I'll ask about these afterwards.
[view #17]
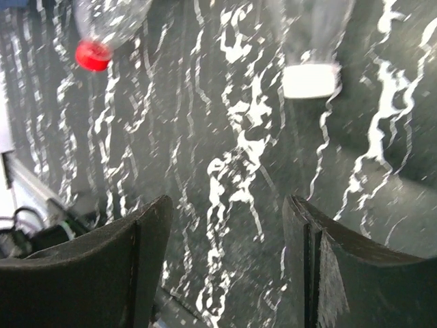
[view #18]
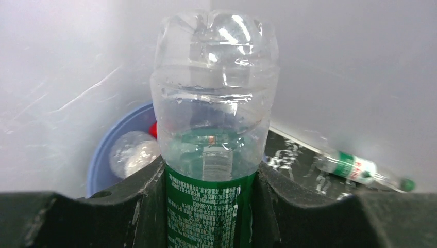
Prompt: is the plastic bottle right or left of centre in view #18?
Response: right

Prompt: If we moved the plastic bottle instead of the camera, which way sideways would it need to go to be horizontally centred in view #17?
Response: right

